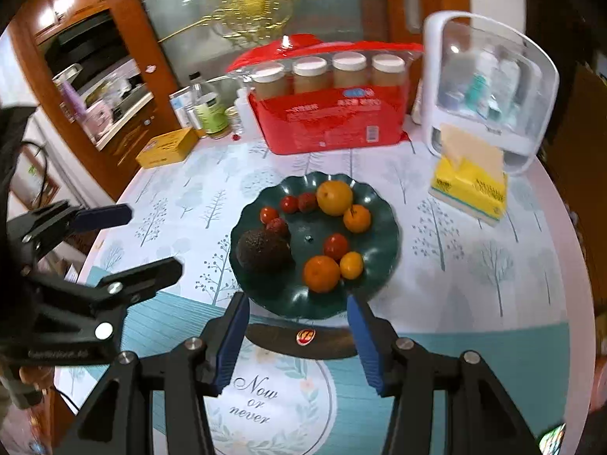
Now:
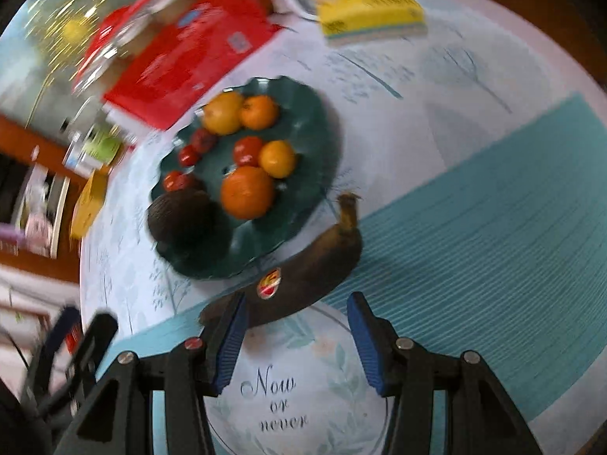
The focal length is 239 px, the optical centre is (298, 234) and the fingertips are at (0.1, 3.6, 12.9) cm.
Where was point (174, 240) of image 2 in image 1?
[250, 268]
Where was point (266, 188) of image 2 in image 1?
[334, 281]
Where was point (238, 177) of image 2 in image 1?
[323, 263]
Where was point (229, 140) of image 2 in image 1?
[324, 218]
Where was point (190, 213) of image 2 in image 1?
[276, 258]
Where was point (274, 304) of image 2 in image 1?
[299, 349]
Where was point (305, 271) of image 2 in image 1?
[330, 345]
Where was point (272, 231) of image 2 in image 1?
[320, 306]
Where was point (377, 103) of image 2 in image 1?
[428, 264]
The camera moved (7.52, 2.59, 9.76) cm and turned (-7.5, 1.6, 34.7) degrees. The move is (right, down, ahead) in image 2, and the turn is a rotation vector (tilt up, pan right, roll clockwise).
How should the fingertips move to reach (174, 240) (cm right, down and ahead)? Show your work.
Match in image 1: (250, 268)
Lens distortion: too large to triangulate
Depth by eye ≈ 20.4 cm
Right of the camera ≈ -11.7 cm
Down from the camera ≈ 0.6 cm
Offset = (right, down, depth) - fingertips = (-11.7, 0.6, 20.4) - (0.1, 3.6, 12.9) = (-11.8, -3.0, 7.5) cm
Would the fingertips close on that exact spot? no
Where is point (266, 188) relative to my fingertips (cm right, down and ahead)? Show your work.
Match in image 1: (334, 281)
Lens distortion: small
With the camera's turn undone = (334, 281) rotated by (7.5, -1.6, -34.7) degrees = (338, 225)
Disparity in x = 338 - 266 = 72 px
Pixels from centre = 338 - 298 = 40 px
Depth = (focal length * move right - pixels from centre * move ahead) / disparity = (239 * 7.52 - 40 * 9.76) / 72 = (1797.28 - 390.4) / 72 = 1406.88 / 72 = 19.5 cm
Right of the camera = (x - centre x) * depth / focal length = (266 - 298) * 19.5 / 239 = -2.6 cm
Down from the camera = (y - centre y) * depth / focal length = (188 - 234) * 19.5 / 239 = -3.8 cm
Offset = (right, down, depth) - fingertips = (-2.6, -3.8, 19.5) - (0.1, 3.6, 12.9) = (-2.7, -7.4, 6.6) cm
Would the fingertips close on that exact spot? no
